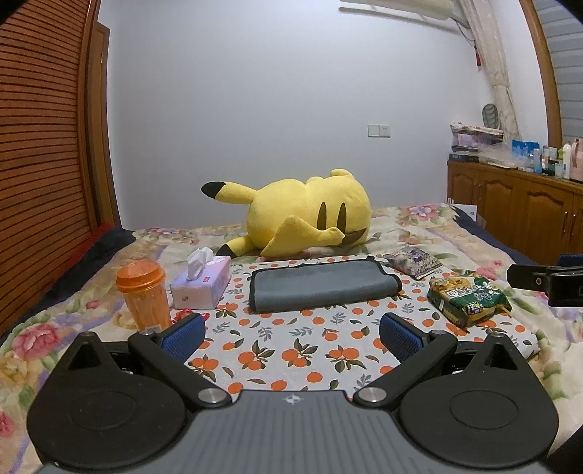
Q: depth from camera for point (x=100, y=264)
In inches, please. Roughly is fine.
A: 27 inches
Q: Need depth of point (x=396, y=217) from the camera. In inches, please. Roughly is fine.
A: 44 inches
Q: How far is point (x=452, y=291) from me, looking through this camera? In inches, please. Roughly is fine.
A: 17 inches
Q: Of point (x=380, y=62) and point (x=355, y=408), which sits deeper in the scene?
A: point (x=380, y=62)
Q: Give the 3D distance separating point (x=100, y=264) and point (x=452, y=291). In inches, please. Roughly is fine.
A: 37 inches
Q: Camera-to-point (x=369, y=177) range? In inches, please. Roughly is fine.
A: 73 inches
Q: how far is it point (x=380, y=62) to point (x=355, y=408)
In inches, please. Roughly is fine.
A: 85 inches
